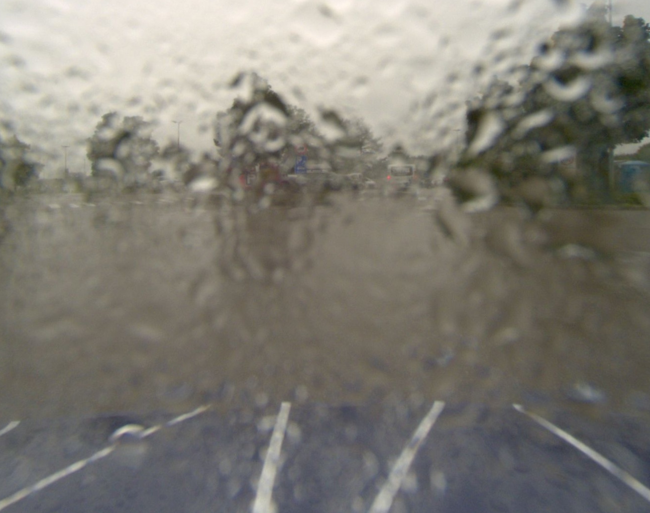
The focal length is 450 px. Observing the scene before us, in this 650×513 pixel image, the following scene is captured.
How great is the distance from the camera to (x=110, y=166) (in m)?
46.4

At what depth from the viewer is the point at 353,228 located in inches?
524

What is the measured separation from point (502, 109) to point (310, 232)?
768 inches

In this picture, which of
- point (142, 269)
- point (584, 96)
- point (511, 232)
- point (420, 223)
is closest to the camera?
point (142, 269)

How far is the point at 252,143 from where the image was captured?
23475 millimetres

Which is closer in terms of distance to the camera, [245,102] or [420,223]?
[420,223]

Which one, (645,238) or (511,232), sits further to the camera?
(511,232)

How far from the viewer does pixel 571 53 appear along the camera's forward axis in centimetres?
1676

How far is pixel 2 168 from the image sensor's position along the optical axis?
21.1 m

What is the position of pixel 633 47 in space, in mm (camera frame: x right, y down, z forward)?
(10689, -7288, 15714)

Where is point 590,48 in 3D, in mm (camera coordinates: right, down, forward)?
(9738, -7656, 16477)

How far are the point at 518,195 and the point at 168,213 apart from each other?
14.6 m

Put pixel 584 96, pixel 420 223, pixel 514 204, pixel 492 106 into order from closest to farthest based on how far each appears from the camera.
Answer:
pixel 420 223 < pixel 584 96 < pixel 514 204 < pixel 492 106

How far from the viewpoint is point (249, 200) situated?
21458mm

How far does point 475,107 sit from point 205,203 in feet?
57.5

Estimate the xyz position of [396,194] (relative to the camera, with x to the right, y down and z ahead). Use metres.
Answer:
(4.75, -4.27, 30.90)

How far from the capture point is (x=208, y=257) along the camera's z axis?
29.3ft

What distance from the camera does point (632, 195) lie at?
20478 mm

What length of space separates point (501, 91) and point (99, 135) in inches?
1525

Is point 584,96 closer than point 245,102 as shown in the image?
Yes

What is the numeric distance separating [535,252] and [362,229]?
479 cm

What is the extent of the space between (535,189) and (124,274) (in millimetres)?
19980

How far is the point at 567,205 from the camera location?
55.7 feet
